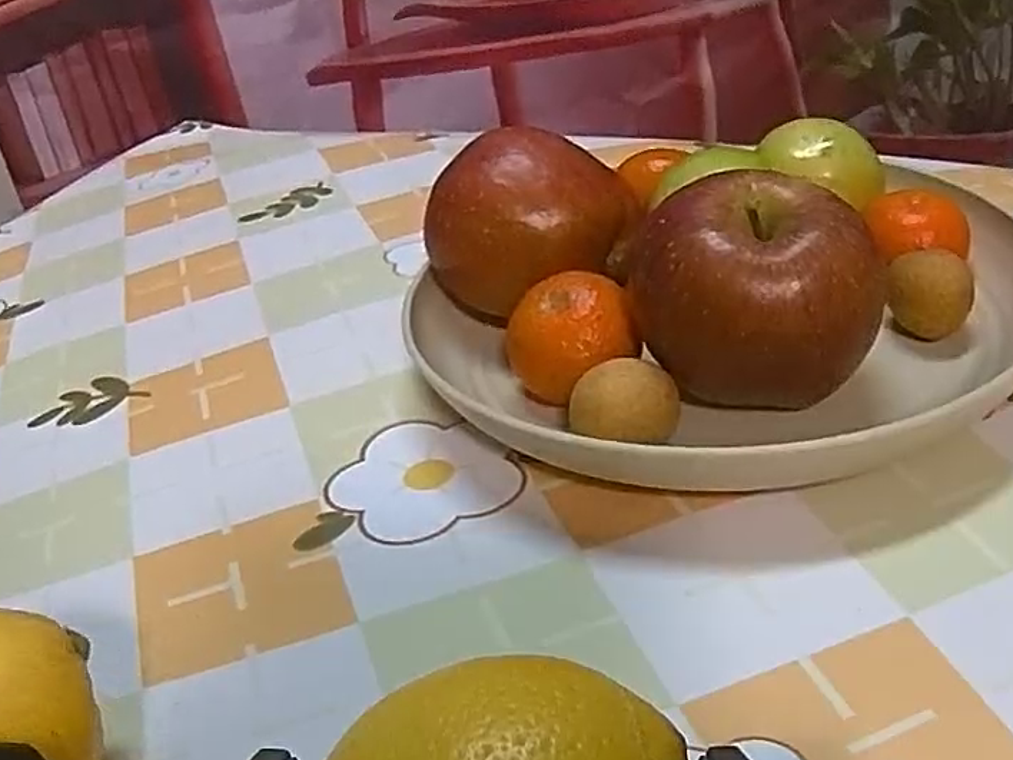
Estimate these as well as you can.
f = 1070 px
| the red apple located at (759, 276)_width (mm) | 65 |
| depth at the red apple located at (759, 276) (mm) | 246 |
